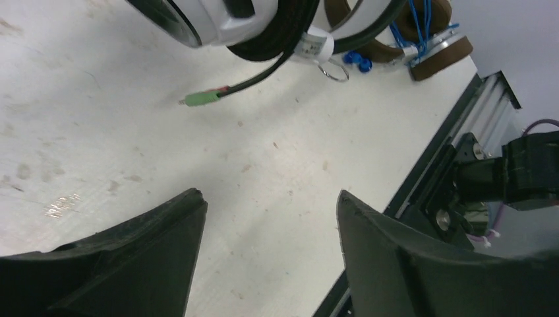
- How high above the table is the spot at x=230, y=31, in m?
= 0.164
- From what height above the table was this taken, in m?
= 0.255
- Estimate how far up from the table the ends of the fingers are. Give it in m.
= 0.121
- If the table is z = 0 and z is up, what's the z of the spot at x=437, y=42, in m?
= 0.056
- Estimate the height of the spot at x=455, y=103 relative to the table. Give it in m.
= 0.000
